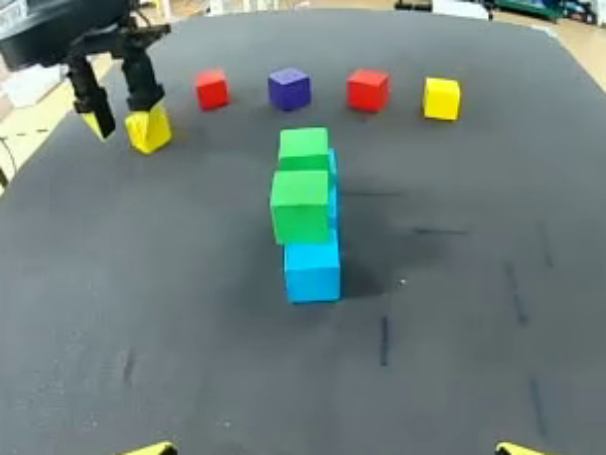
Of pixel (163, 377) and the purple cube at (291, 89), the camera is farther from the purple cube at (291, 89).
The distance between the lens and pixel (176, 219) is 31.9 centimetres.
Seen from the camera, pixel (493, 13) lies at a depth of 276.3 centimetres.
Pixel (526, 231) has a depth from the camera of 27.7 centimetres.
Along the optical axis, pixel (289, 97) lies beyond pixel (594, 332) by 19.6 centimetres.
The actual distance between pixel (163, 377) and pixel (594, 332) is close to 25.5 centimetres.
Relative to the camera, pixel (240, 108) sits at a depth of 43.5 centimetres.
